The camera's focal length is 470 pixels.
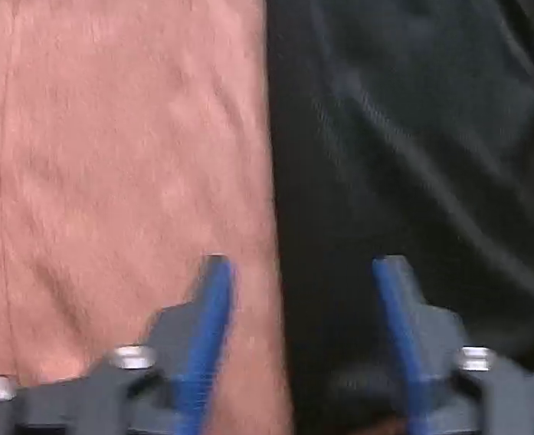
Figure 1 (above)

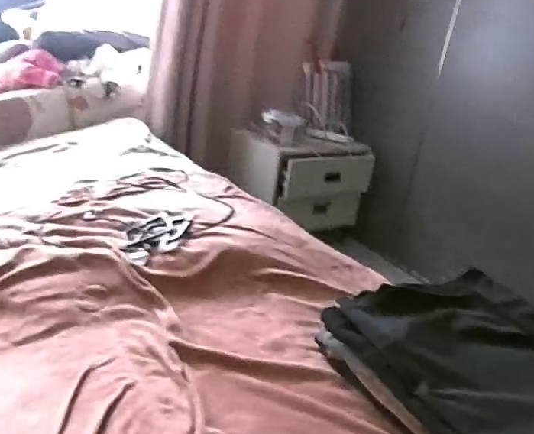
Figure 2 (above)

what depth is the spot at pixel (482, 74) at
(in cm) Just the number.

139.0

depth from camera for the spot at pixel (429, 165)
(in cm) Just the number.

159.3

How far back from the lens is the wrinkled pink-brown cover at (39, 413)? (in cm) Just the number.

46.2

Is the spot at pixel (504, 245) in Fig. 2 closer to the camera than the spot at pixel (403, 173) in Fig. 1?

No.

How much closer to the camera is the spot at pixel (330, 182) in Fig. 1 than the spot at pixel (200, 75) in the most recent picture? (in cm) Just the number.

150.5

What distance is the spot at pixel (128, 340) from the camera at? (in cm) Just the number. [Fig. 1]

13.4

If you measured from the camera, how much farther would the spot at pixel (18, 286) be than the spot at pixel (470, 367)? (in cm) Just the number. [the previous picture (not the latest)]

4.2

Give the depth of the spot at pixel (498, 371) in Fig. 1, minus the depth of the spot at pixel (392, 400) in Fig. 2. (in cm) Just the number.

-37.7

